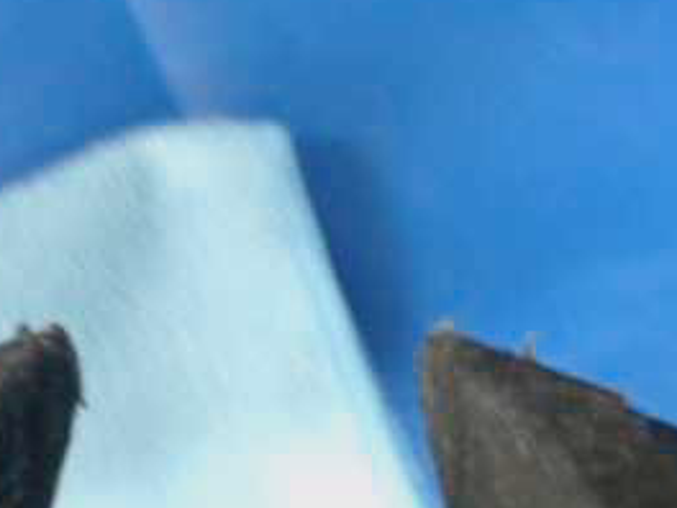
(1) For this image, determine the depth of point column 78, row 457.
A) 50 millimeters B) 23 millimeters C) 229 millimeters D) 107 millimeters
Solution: C
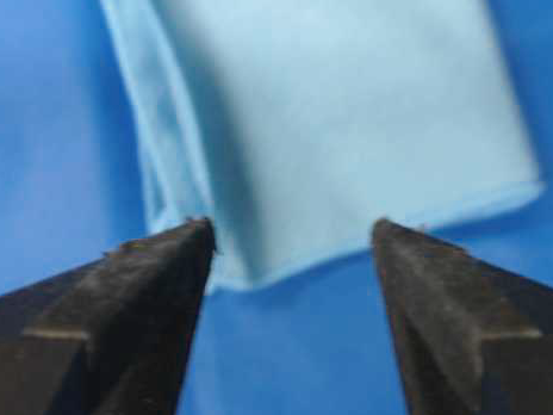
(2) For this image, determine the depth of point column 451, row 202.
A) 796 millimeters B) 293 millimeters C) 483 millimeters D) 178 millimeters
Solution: B
